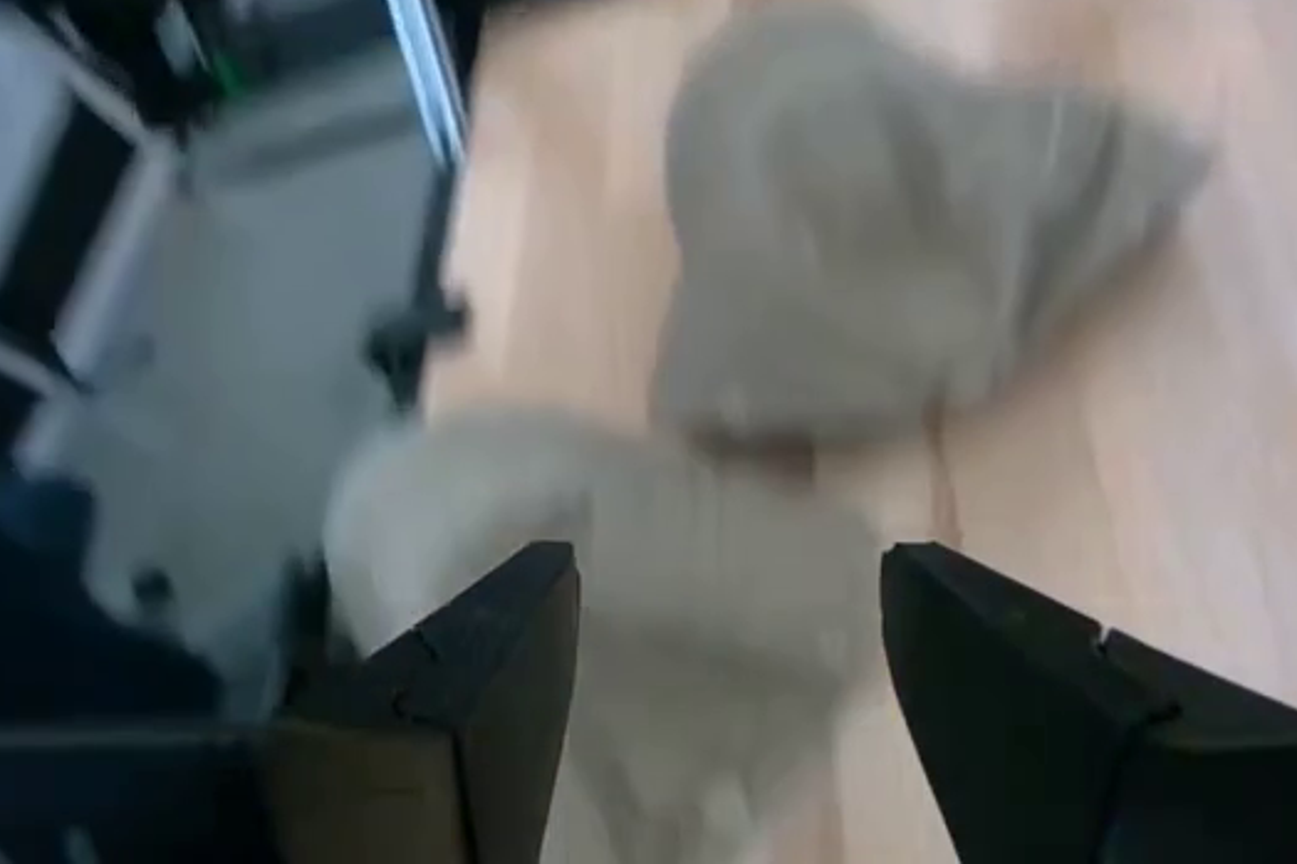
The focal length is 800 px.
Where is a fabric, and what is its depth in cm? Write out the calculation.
Location: (914, 206)
Edges: (835, 437), (959, 79)
Apparent size = sqrt((959 - 835)**2 + (437 - 79)**2) = 379 px
Actual size ~ 13.2 cm
Distance = focal length * actual size / apparent size = 800 * 13.2 / 379 = 27.9 cm
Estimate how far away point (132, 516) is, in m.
1.704
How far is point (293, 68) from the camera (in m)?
0.549
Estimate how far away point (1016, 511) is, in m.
0.269
